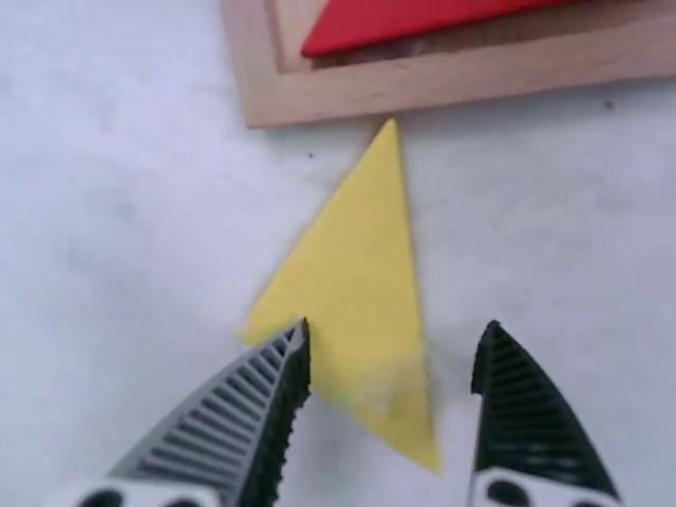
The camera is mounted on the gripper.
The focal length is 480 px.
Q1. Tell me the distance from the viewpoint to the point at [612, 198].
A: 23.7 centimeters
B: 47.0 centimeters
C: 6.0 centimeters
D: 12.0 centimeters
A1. D

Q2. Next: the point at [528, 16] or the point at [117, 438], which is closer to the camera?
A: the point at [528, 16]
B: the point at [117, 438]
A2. A

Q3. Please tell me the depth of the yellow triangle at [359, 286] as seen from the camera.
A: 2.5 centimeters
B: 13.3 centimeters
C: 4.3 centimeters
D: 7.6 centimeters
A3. B

